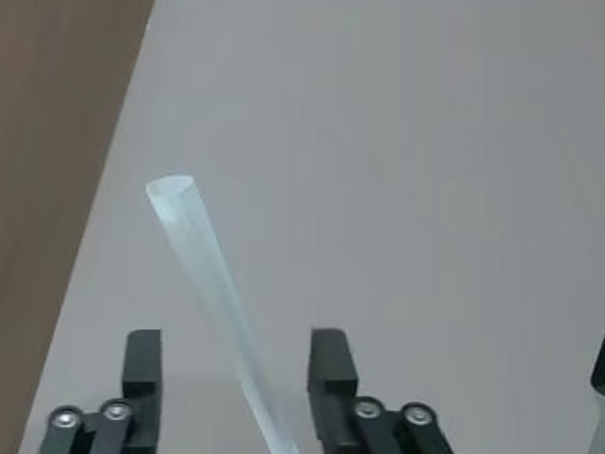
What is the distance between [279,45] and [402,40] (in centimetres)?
12.8

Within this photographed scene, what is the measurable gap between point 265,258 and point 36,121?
10.85 inches

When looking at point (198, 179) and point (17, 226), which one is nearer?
point (17, 226)

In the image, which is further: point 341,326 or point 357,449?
point 341,326

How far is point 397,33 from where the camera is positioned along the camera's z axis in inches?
29.45

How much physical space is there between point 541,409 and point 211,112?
1.465 feet

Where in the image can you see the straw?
(216, 310)

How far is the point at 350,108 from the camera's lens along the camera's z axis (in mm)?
751

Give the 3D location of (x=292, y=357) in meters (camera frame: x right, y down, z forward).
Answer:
(-0.012, 0.137, 0.752)

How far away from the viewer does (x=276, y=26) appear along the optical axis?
0.765 metres

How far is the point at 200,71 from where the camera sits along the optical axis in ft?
2.532

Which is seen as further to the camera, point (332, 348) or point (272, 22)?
point (272, 22)

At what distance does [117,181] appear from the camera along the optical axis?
77.8cm

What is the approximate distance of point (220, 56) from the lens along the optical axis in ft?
2.527

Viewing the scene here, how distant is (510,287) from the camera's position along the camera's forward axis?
724mm

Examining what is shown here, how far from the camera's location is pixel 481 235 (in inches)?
28.70

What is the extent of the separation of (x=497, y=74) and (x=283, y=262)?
28.6cm

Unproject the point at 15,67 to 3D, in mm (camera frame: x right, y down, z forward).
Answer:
(-238, -133, 561)
